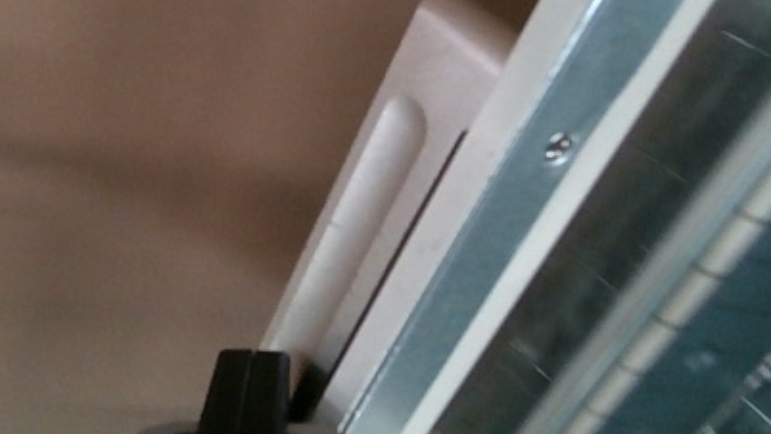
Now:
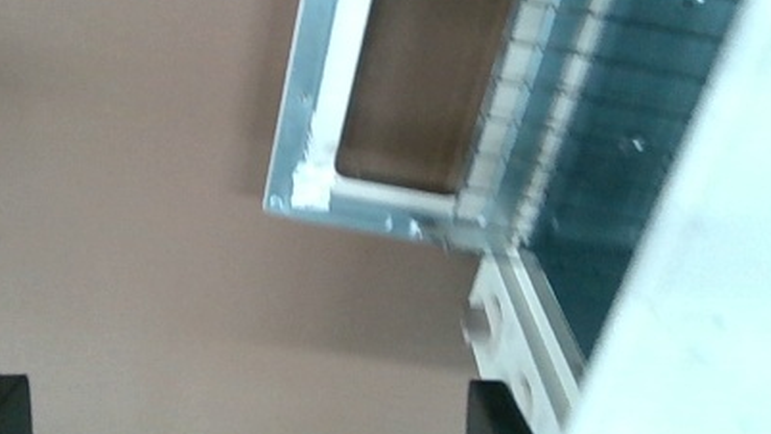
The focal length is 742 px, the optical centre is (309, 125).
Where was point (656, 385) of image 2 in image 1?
out of view
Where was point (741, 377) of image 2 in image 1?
out of view
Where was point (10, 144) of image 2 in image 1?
out of view
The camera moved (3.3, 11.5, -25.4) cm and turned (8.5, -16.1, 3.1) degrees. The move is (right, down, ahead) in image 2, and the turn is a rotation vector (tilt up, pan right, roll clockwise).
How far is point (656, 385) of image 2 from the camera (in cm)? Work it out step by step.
In image 1: out of view, so can't triangulate
Estimated depth ≈ 32.7 cm
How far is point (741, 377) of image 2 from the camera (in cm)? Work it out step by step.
In image 1: out of view, so can't triangulate
Estimated depth ≈ 32.5 cm
